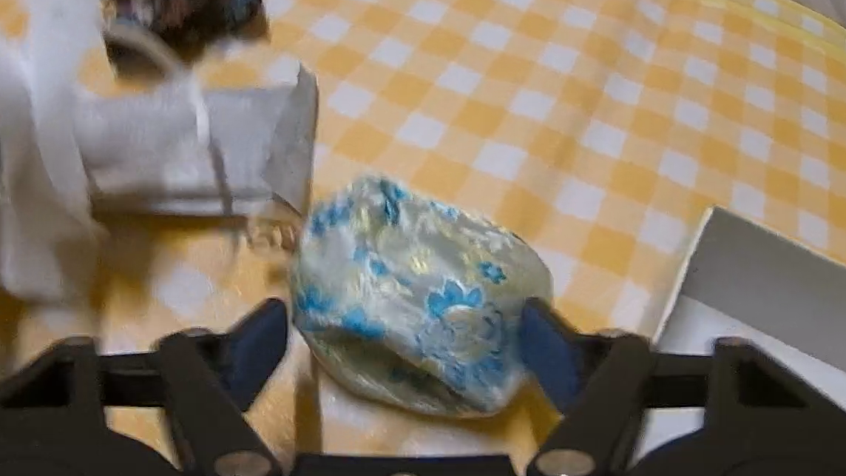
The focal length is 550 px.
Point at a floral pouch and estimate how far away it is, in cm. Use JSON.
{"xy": [423, 317], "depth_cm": 12.7}
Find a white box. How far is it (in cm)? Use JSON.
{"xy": [841, 309], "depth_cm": 15.1}
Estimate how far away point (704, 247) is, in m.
0.17
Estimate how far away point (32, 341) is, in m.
0.17
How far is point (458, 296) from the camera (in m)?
0.13
